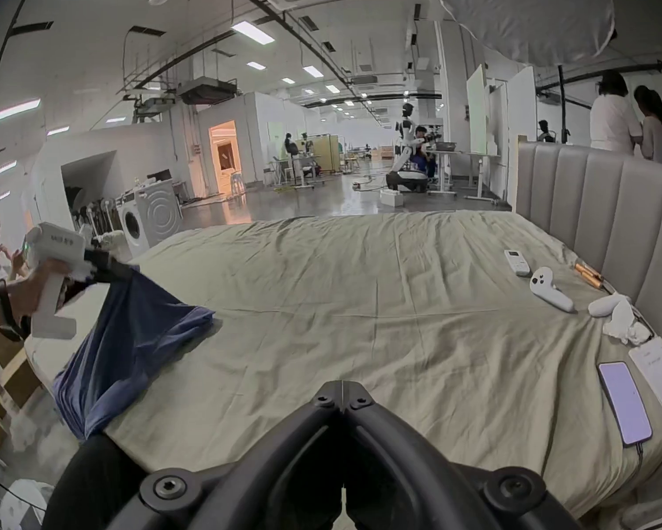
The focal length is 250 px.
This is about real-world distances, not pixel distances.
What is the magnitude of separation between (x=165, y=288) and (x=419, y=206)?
9.927 feet

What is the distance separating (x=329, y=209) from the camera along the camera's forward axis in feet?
11.91

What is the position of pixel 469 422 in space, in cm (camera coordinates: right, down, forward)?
(17.1, 19.5, 23.9)

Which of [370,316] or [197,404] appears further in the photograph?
[370,316]

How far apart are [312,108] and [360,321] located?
8.04 metres

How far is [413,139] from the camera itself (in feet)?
11.98

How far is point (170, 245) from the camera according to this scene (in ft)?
3.73

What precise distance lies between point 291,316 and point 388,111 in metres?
7.60

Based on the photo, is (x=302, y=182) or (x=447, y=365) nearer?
(x=447, y=365)

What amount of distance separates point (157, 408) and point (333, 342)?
324 millimetres

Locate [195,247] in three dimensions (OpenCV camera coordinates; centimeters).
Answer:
(-60.7, -8.2, 102.0)

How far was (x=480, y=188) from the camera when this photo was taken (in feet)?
10.85

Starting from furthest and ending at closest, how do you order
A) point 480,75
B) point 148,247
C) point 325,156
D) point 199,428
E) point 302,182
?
point 325,156 > point 302,182 > point 480,75 > point 148,247 > point 199,428

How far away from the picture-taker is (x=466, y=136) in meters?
4.59

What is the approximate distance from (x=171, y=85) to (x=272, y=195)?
5.07 metres

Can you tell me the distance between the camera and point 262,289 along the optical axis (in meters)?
0.60

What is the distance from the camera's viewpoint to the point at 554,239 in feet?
2.10

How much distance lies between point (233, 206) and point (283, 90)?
183.64 inches

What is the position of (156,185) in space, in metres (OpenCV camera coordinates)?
(-1.986, -0.917, 2.318)

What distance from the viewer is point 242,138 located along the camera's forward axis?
261.92 inches

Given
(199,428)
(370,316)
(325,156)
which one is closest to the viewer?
(199,428)

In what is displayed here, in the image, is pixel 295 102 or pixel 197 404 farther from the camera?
pixel 295 102

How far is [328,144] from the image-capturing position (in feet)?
22.16
